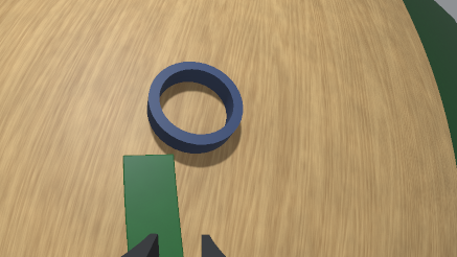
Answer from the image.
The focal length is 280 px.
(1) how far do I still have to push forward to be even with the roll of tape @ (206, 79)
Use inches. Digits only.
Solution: 7.2
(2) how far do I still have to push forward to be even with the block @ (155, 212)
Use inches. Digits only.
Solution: 2.6
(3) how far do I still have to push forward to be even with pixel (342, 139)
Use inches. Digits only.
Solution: 8.2
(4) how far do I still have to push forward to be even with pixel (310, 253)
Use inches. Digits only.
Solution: 5.1
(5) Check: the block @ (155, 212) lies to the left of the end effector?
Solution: Yes
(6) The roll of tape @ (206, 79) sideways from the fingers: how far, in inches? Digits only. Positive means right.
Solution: 0.7
